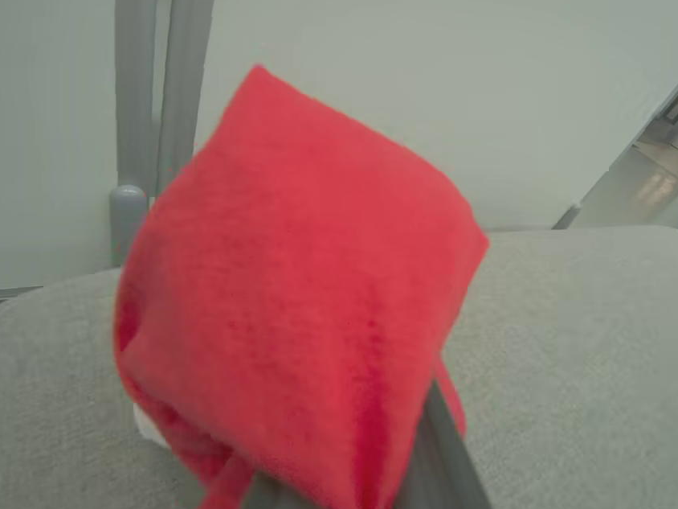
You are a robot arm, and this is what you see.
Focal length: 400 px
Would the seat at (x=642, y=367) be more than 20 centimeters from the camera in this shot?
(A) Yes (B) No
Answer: (A)
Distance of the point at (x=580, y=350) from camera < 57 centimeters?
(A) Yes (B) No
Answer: (A)
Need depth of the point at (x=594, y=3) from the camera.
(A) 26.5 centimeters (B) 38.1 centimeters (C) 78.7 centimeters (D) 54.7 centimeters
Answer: (D)
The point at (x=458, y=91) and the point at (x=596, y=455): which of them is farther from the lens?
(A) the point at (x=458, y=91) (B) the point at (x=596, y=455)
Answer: (A)
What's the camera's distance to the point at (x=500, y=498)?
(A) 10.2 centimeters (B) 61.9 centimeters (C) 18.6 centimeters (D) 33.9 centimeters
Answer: (C)
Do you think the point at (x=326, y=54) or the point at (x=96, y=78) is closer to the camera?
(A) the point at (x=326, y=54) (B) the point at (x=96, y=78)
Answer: (B)
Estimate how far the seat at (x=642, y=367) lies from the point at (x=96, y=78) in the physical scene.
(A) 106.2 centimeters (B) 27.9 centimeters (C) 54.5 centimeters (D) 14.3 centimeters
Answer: (C)
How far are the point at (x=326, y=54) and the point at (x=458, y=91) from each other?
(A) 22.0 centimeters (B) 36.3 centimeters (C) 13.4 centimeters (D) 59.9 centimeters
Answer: (A)
